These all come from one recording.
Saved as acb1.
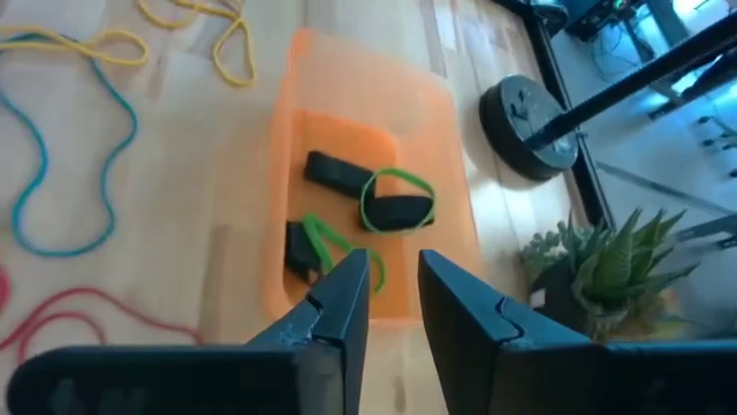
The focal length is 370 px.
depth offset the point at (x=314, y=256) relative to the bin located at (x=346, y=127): -0.076 m
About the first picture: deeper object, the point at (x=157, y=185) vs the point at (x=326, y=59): the point at (x=326, y=59)
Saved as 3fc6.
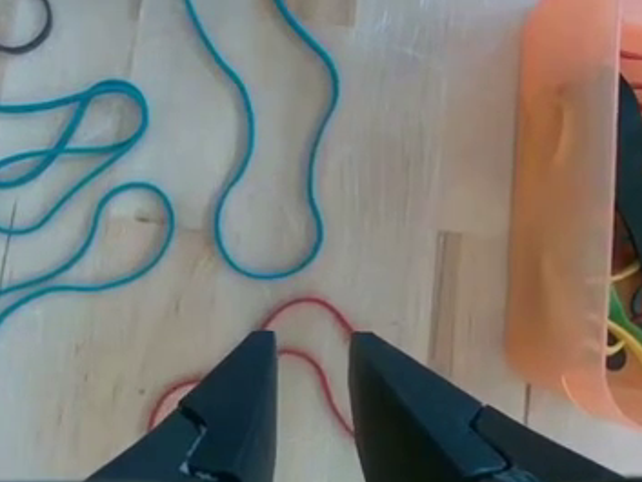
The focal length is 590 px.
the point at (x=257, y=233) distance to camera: 0.231 m
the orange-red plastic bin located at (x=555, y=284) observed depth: 0.218 m
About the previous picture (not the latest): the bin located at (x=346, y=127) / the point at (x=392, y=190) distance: 0.065 m
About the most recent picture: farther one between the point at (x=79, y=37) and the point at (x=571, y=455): the point at (x=79, y=37)
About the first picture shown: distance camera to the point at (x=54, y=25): 0.231 m
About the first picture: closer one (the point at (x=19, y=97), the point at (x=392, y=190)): the point at (x=19, y=97)
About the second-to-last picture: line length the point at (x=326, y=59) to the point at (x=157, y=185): 0.139 m
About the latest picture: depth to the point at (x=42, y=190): 0.214 m
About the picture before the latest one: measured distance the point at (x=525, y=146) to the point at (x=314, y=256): 0.260 m
